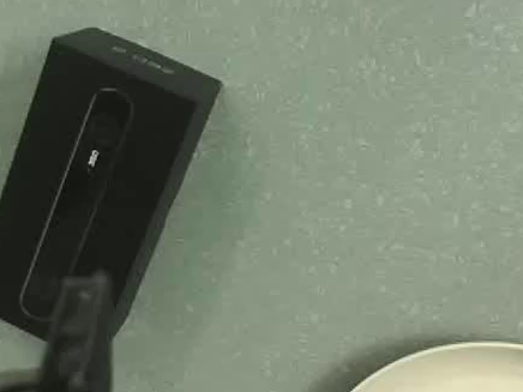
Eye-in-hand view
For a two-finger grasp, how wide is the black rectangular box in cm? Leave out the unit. 11.0
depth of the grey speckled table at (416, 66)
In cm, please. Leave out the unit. 57.2
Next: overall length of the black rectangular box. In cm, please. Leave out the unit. 21.4
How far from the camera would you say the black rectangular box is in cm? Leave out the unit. 57.4
